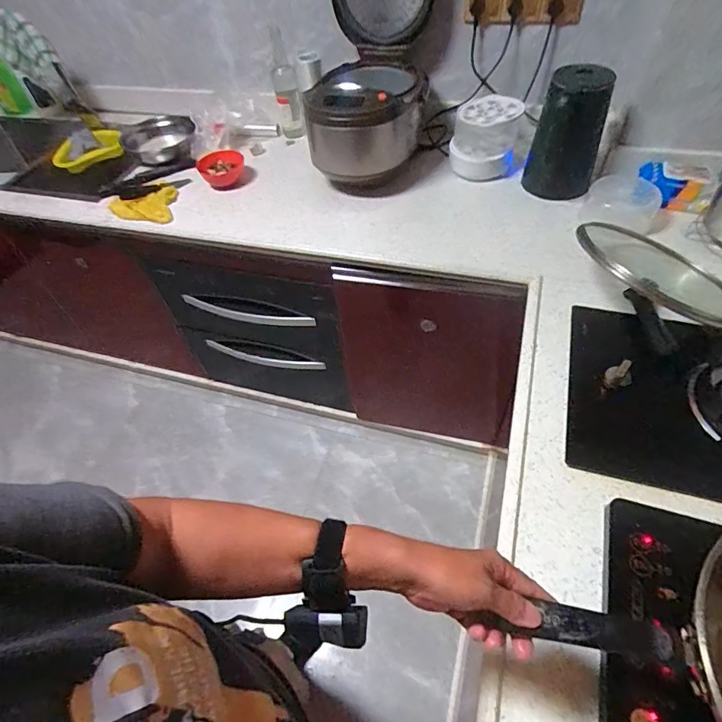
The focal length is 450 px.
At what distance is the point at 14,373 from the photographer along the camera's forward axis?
1860mm

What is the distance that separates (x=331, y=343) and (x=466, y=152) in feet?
1.977

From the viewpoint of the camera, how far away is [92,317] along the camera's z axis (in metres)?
1.756

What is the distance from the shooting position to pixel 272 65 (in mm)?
1150

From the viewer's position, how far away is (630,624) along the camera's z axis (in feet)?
1.257

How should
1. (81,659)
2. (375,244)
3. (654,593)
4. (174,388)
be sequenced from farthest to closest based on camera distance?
1. (174,388)
2. (375,244)
3. (654,593)
4. (81,659)

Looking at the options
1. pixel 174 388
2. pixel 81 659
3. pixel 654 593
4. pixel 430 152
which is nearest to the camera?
pixel 81 659

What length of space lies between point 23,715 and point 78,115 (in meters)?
1.683

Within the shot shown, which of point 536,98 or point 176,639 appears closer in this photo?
point 176,639

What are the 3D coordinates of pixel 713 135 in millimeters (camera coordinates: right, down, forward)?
(725, -463, 922)

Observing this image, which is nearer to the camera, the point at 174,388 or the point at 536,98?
the point at 536,98

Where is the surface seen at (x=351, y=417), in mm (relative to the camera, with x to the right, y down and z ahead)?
(-33, 197, 1559)

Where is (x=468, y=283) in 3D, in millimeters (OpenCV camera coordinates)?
(225, -162, 937)

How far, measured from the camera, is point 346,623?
38.1cm

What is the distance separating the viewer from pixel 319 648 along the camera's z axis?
1158mm

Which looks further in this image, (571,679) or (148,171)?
(148,171)

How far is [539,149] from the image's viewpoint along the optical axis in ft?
3.284

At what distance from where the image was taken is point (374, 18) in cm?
104.0

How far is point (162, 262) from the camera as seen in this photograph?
120.6 cm

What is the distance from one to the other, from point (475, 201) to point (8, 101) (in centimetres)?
150.5

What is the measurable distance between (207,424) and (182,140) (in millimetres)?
948

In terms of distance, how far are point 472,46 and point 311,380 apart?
1.043 metres

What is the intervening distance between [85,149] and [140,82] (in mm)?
319
